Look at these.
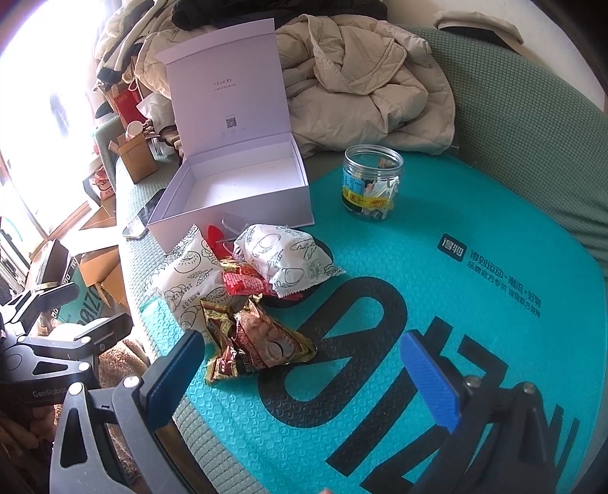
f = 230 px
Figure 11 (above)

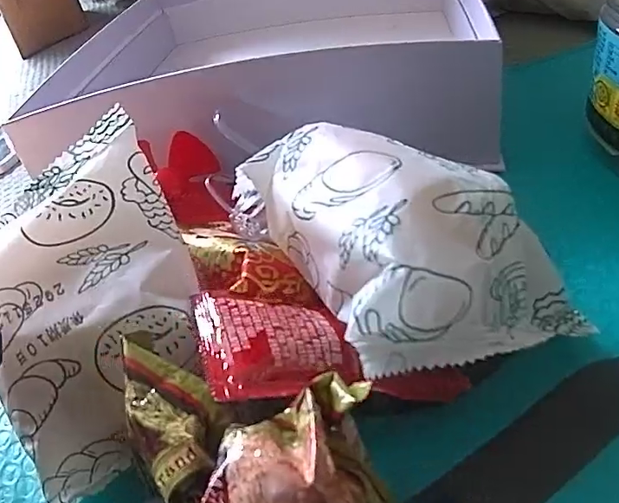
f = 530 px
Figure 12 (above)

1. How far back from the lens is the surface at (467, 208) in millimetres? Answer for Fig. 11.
About 306 millimetres.
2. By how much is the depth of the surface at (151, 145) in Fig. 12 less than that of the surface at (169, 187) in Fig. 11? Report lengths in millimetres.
113 millimetres.
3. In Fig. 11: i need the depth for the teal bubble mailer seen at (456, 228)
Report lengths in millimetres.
About 280 millimetres.
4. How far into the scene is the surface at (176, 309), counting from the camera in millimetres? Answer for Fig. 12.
About 132 millimetres.
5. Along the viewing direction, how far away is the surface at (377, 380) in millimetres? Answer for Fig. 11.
About 179 millimetres.
